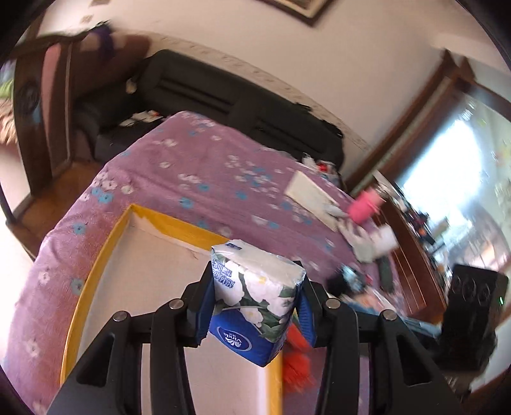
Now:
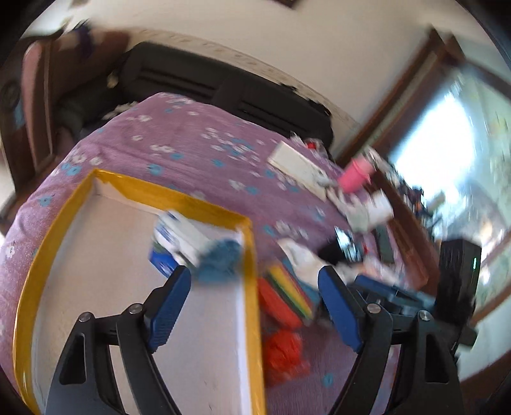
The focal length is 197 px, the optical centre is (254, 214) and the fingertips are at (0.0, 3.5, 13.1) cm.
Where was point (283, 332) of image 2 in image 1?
[294, 352]
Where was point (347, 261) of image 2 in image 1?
[351, 292]
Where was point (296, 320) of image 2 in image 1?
[305, 343]
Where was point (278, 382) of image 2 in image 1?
[289, 392]
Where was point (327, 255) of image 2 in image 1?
[334, 286]
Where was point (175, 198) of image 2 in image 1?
[205, 235]
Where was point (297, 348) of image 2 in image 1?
[305, 365]
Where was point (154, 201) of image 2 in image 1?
[186, 237]
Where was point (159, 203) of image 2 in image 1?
[190, 238]
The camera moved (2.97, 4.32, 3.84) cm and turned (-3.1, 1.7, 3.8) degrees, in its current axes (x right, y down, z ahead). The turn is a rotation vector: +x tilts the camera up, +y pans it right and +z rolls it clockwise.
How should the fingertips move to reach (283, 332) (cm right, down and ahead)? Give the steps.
Same point in image 1: (294, 352)
Lens distortion: too large to triangulate
Depth ~ 19.3 cm
Right of the camera ~ 3.2 cm
Down from the camera ~ 13.4 cm
From the fingertips = (right, down, depth) - fingertips = (3.2, 13.4, 19.3) - (0.0, 3.5, 13.1) = (3.2, 9.9, 6.2) cm
Between the fingers? no
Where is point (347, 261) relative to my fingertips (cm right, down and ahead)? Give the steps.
Same point in image 1: (351, 292)
Lens distortion: too large to triangulate
Depth ~ 32.1 cm
Right of the camera ~ 16.8 cm
Down from the camera ~ 8.5 cm
From the fingertips = (right, down, depth) - fingertips = (16.8, 8.5, 32.1) - (0.0, 3.5, 13.1) = (16.8, 5.0, 19.0) cm
Between the fingers? no
